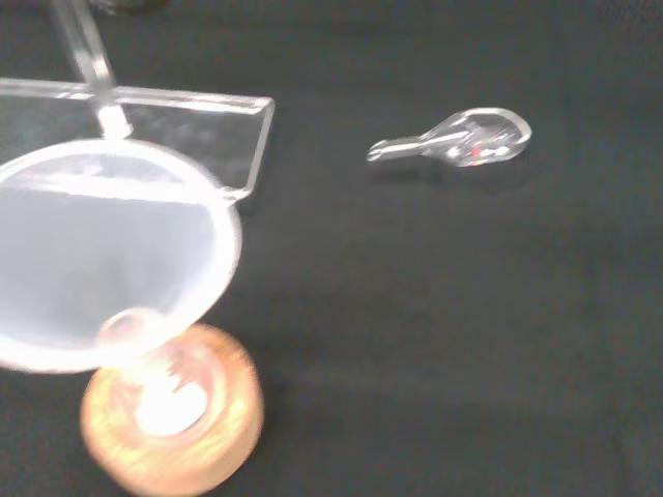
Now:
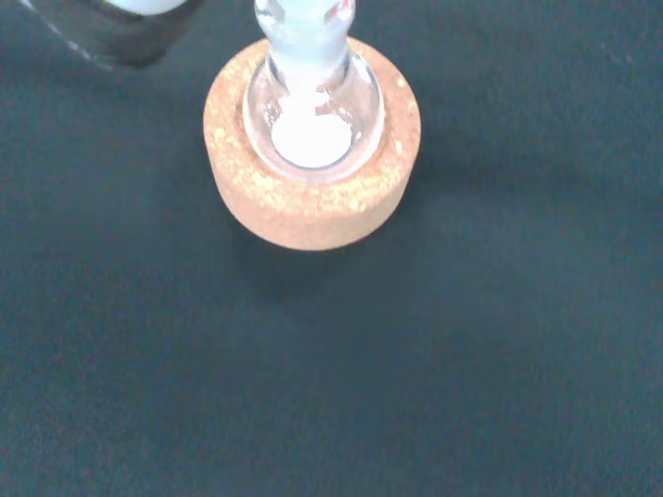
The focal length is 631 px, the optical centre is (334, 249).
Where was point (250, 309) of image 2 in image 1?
out of view
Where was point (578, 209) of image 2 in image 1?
[395, 427]
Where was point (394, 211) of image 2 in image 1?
[251, 452]
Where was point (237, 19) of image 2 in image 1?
hidden
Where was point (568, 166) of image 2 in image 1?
[385, 392]
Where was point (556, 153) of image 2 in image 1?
[376, 383]
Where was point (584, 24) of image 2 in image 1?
[392, 276]
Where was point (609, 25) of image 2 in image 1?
[411, 274]
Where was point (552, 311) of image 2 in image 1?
out of view
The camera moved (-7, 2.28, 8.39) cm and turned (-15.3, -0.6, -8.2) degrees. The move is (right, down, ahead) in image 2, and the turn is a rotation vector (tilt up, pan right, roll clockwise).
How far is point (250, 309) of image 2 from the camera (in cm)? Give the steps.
Same point in image 1: out of view, so can't triangulate
Estimated depth ≈ 23.2 cm
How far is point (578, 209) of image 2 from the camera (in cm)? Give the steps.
Same point in image 1: (395, 427)
Lens distortion: small
Without the rotation = (395, 427) rotated by (15.3, 0.6, 8.2) degrees = (386, 262)
Disparity in x = 386 - 578 = -192 px
Pixels from centre = 386 - 334 = 52 px
Depth = (focal length × move right - pixels from centre × move ahead) / disparity = (631 × (-7) - 52 × 8.39) / (-192) = (-4417 - 436.28) / (-192) = -4853.28 / (-192) = 25.3 cm
